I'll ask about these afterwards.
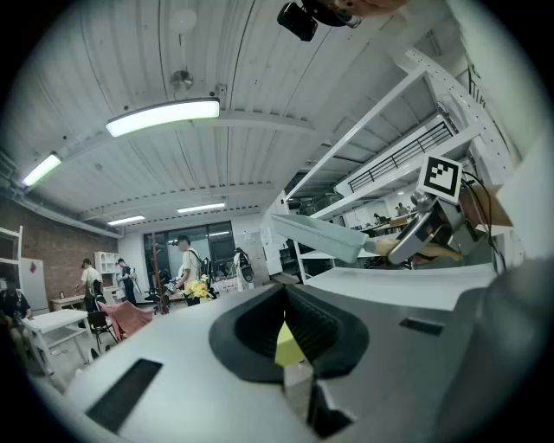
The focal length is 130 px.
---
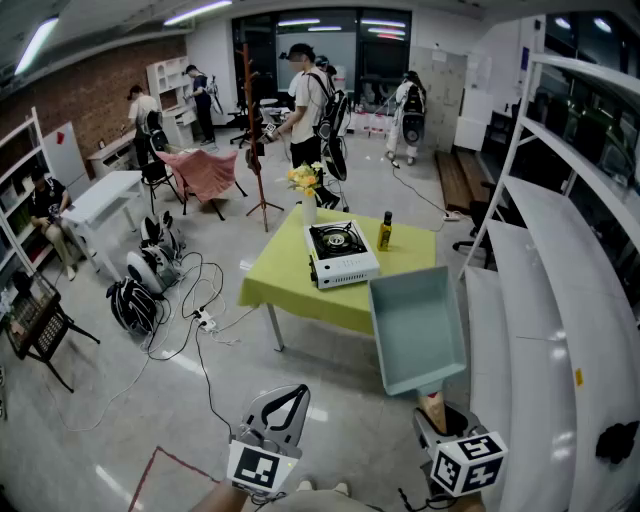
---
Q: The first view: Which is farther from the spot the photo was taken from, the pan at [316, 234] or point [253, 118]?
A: It would be point [253, 118].
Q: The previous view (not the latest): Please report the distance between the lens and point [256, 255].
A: Maybe 14.2 feet.
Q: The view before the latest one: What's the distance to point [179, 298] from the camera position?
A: 10.9 feet from the camera.
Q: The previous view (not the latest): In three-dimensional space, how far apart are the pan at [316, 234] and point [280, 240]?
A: roughly 15.3 feet
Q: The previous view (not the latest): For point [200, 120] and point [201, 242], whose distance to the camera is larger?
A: Point [201, 242] sits farther back.
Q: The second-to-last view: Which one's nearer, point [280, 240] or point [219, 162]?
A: Point [219, 162] is in front.
